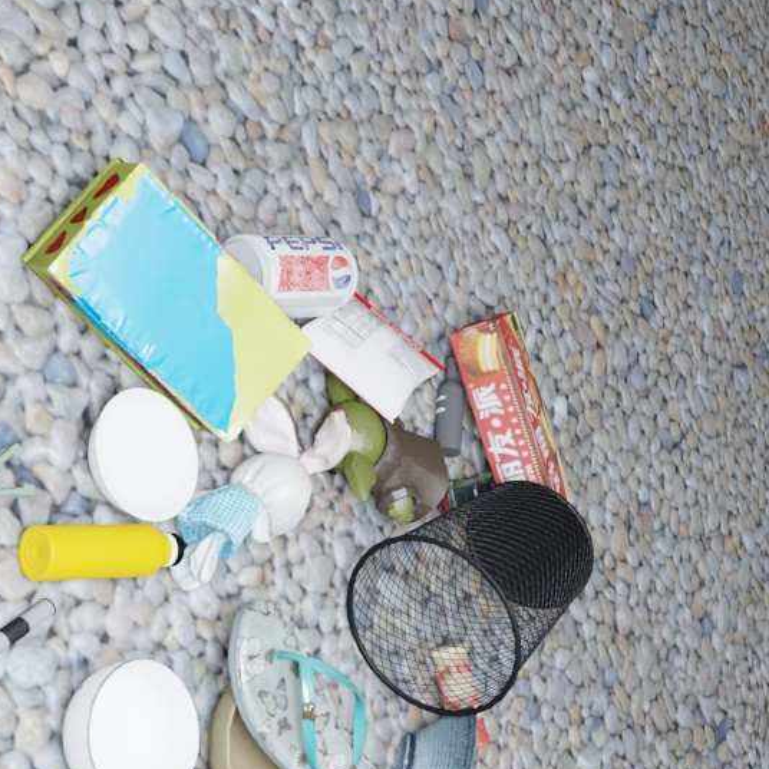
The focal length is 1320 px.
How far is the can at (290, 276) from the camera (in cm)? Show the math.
Edges: (227, 252), (354, 257)
Physical span ~ 12.0 cm
Span in the image = sqrt((354 - 227)**2 + (257 - 252)**2) = 127 px
Distance from the camera = focal length * physical span / span in the image = 1320 * 12.0 / 127 = 124.7 cm
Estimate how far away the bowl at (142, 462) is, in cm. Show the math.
Edges: (142, 387), (142, 521)
Physical span ~ 11.1 cm
Span in the image = 521 - 387 = 134 px
Distance from the camera = focal length * physical span / span in the image = 1320 * 11.1 / 134 = 109.3 cm
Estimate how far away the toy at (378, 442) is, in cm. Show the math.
Edges: (329, 402), (450, 482)
Physical span ~ 14.3 cm
Span in the image = sqrt((450 - 329)**2 + (482 - 402)**2) = 145 px
Distance from the camera = focal length * physical span / span in the image = 1320 * 14.3 / 145 = 130.2 cm
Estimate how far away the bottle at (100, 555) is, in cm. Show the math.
Edges: (18, 553), (181, 551)
Physical span ~ 13.0 cm
Span in the image = sqrt((181 - 18)**2 + (553 - 551)**2) = 163 px
Distance from the camera = focal length * physical span / span in the image = 1320 * 13.0 / 163 = 105.3 cm
